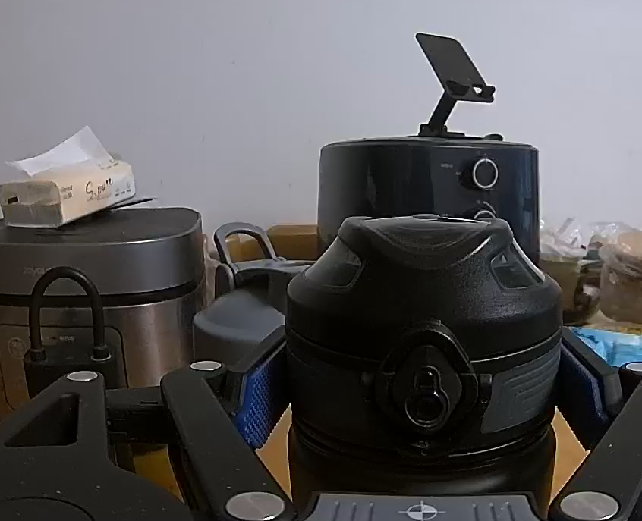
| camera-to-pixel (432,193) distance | 0.582 metres |
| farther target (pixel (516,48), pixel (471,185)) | pixel (516,48) |
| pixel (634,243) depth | 0.701 metres |
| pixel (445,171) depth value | 0.578 metres |
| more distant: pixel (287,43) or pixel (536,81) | pixel (536,81) |
